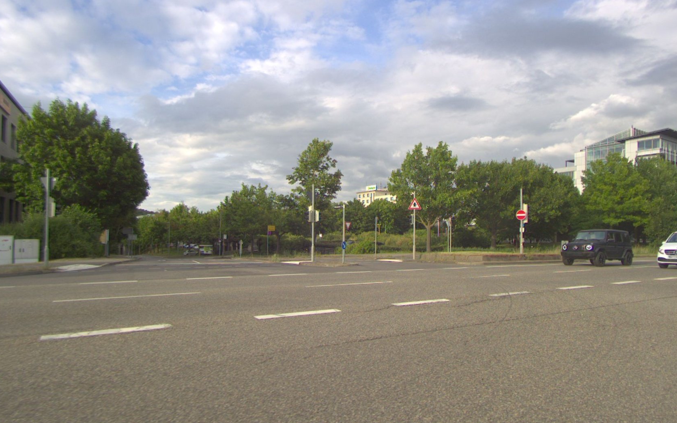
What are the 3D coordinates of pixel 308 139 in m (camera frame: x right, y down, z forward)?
(-3.56, -8.16, 47.23)

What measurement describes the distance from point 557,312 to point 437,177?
3561 centimetres

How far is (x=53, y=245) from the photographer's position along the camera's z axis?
24.6 meters

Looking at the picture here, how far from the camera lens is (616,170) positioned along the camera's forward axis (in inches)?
2074

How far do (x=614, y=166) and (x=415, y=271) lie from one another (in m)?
50.3

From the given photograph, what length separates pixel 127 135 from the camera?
38187 millimetres

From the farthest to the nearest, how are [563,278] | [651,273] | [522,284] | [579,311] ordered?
1. [651,273]
2. [563,278]
3. [522,284]
4. [579,311]

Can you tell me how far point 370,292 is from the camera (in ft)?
30.8

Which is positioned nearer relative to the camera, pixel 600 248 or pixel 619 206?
pixel 600 248

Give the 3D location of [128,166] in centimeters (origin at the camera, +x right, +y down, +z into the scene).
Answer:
(-1827, -376, 3416)

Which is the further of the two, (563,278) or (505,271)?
(505,271)

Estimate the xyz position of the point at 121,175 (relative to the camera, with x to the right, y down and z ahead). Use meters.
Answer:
(-18.11, -2.85, 32.74)

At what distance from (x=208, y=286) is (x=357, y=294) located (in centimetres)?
388

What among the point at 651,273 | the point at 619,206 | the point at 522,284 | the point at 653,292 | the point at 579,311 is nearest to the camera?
the point at 579,311

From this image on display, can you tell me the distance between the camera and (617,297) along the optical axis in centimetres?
896

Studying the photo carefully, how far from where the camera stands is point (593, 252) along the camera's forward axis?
72.1 feet

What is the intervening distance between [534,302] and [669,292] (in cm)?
430

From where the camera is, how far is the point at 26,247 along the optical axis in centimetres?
2283

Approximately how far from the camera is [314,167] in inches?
1935

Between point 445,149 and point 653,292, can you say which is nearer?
point 653,292

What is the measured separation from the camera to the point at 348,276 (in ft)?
42.8

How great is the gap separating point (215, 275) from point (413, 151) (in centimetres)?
3126

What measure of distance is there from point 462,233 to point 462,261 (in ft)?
100
